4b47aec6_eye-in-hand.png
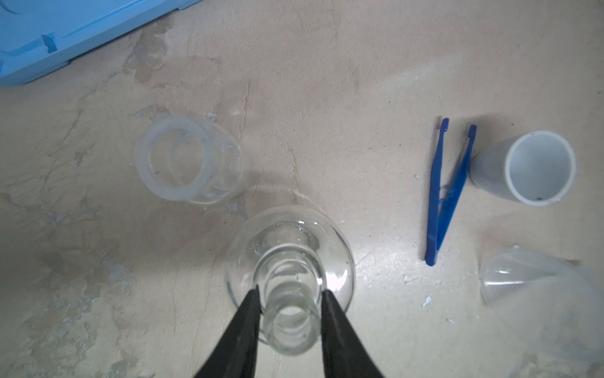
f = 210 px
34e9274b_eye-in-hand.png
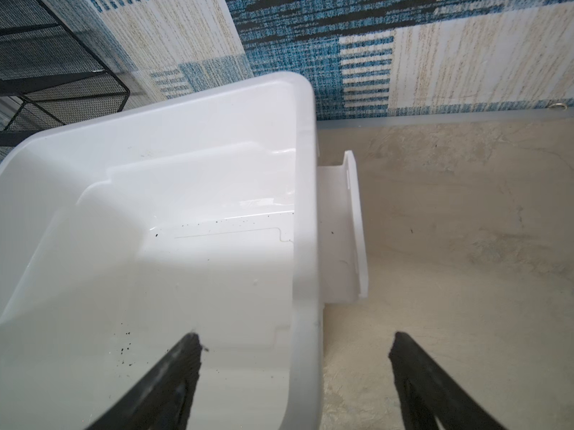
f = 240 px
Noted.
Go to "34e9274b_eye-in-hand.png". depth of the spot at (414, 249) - 0.272 metres
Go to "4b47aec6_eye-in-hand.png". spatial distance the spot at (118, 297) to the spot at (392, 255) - 0.225 metres
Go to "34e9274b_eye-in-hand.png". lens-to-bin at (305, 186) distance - 0.141 metres
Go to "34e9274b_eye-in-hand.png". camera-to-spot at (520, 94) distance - 0.316 metres
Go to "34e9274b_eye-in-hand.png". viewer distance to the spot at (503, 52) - 0.284 metres
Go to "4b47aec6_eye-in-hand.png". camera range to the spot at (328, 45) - 0.170 metres
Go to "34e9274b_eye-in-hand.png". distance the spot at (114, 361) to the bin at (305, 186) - 0.348 metres
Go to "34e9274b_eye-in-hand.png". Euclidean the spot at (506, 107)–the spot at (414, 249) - 0.253 metres
